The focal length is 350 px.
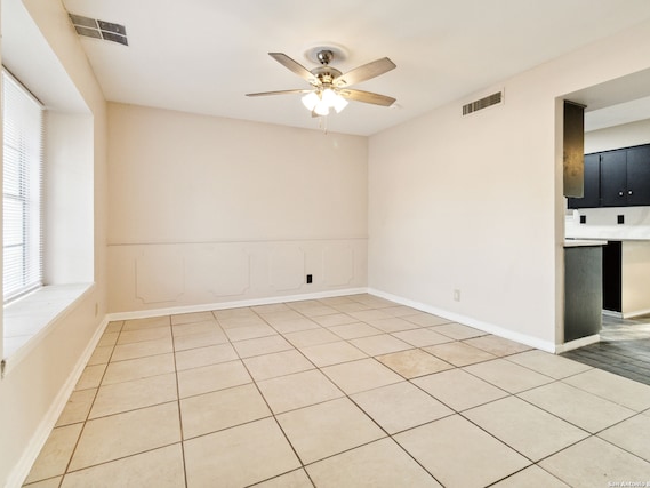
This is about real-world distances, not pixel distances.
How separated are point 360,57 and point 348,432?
9.27ft

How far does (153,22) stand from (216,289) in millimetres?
3143

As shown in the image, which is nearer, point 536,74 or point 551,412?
point 551,412

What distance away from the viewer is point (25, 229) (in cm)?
287

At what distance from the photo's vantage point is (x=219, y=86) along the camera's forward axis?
3.69 m

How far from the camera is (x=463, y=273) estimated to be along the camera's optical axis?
399cm

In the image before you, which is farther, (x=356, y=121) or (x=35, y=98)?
(x=356, y=121)

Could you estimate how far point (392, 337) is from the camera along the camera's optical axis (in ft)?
11.6

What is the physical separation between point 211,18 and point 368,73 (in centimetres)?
116

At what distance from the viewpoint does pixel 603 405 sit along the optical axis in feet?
7.07

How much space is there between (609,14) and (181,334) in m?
4.46

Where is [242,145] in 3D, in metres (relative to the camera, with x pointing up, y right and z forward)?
(1.35, -1.12, 4.89)

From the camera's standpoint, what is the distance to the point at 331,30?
8.52 feet

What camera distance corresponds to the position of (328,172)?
216 inches

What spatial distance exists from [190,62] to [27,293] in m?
2.28

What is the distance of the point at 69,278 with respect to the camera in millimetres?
3237

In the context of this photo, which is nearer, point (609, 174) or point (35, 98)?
point (35, 98)

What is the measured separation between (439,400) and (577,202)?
4.56 metres

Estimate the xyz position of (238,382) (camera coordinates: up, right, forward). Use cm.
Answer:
(-100, -63, 259)

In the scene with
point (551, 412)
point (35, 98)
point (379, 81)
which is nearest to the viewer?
point (551, 412)

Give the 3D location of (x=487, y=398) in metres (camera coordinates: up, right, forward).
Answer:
(-1.02, 1.07, 2.27)

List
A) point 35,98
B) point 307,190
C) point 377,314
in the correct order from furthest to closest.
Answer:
point 307,190, point 377,314, point 35,98

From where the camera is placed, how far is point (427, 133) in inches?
175
